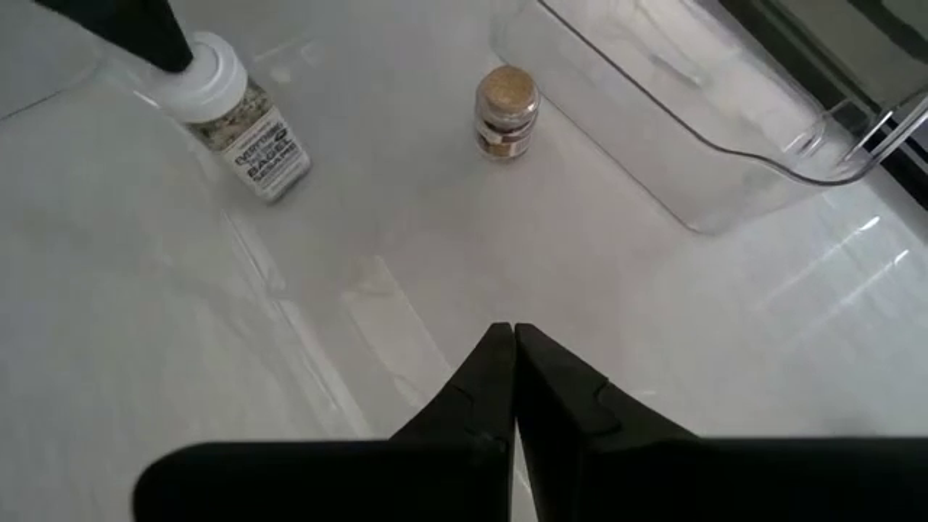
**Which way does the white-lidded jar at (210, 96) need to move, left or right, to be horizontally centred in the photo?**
right

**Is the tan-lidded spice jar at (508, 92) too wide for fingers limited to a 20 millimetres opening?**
yes

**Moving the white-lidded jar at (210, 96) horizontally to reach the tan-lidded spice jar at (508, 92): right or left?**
right

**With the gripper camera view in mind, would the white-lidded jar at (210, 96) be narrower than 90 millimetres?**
yes

